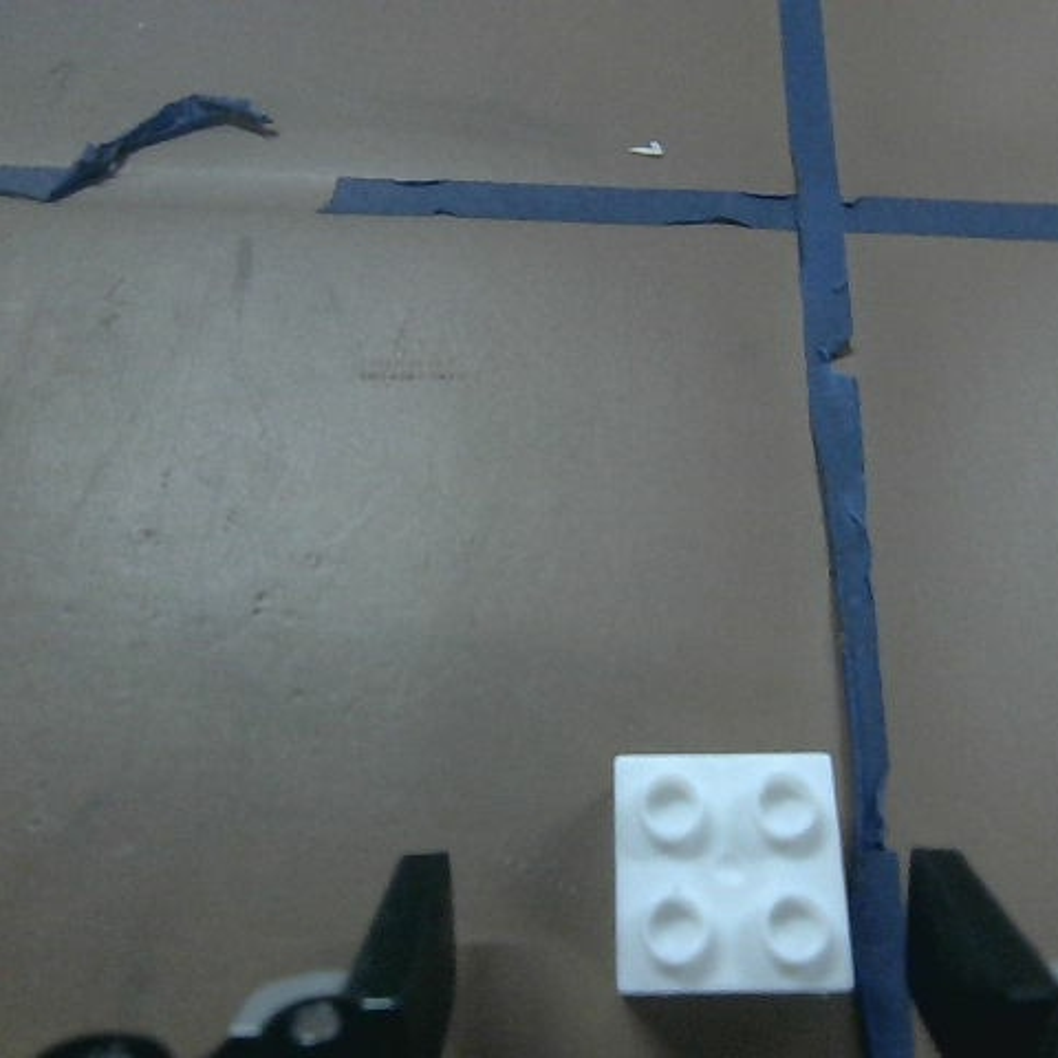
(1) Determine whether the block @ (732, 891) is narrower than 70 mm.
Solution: yes
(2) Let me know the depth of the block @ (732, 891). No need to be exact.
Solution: 6 in
